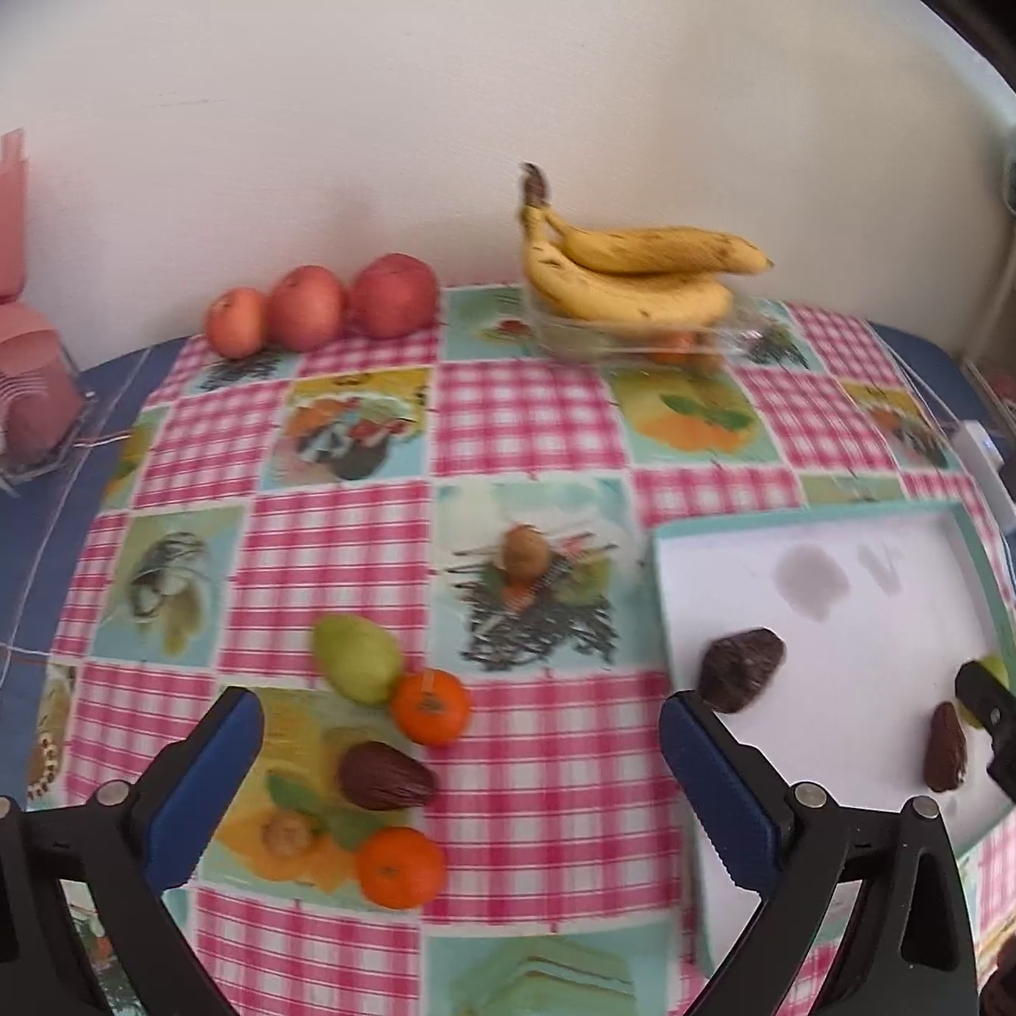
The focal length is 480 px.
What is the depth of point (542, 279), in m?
0.276
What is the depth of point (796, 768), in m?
0.178
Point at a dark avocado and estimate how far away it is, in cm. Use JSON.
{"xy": [384, 776], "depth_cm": 18.5}
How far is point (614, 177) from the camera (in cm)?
31.1
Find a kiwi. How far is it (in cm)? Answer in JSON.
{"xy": [525, 552], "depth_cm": 23.8}
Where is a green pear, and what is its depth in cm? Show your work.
Pixel: (355, 661)
Edges: (335, 692), (371, 621)
Apparent span = √((371 − 335)² + (692 − 621)²) = 80 px
Physical span ≈ 3.7 cm
Depth = focal length × physical span ÷ apparent span = 480 × 3.7 ÷ 80 = 22.2 cm
